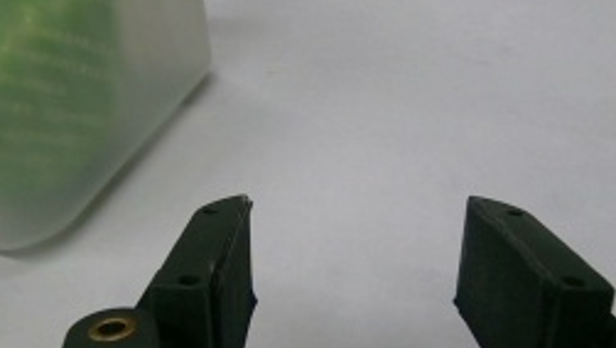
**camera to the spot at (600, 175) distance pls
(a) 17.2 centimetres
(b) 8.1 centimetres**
a

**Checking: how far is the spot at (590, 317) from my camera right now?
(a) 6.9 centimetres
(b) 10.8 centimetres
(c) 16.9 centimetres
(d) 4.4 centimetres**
a

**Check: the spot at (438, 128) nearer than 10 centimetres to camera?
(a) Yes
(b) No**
b

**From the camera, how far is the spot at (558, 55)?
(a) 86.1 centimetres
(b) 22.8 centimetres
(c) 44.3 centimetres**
b

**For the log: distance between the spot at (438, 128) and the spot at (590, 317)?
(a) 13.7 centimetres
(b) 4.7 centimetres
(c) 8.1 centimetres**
a

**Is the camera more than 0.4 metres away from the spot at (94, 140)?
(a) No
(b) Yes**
a

